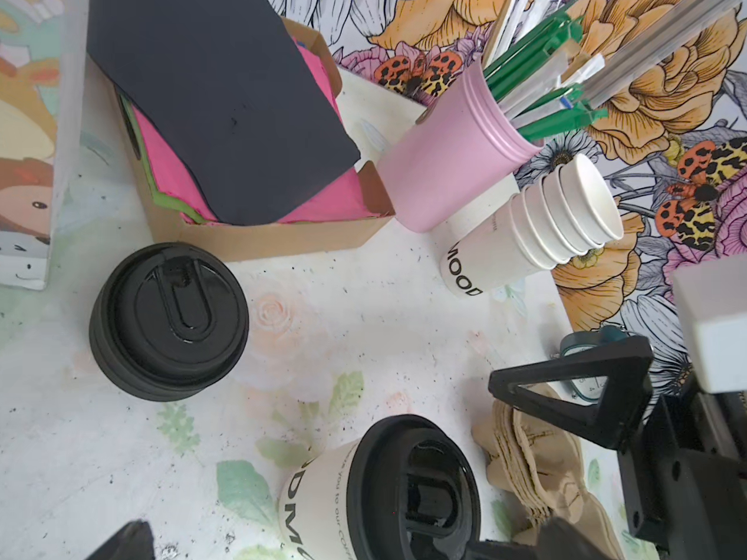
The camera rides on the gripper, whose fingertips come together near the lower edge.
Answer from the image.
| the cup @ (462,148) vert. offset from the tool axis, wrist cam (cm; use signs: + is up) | 5.3 |
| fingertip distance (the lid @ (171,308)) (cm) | 17.3 |
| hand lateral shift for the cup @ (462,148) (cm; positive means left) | -11.4 |
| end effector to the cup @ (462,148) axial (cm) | 36.7 |
